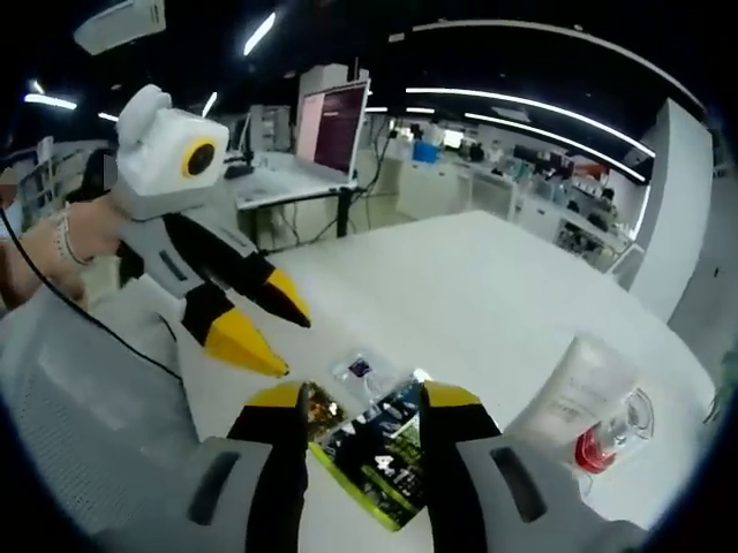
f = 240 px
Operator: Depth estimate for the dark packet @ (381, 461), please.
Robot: Roughly 18.2 cm.
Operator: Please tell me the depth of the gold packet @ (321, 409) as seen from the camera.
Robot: Roughly 22.8 cm.
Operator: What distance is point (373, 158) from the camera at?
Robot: Roughly 326.2 cm.
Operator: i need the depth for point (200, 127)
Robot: Roughly 9.9 cm.
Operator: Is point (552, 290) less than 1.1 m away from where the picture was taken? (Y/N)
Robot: Y.
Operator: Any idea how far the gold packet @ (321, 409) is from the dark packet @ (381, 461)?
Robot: Roughly 8.4 cm.
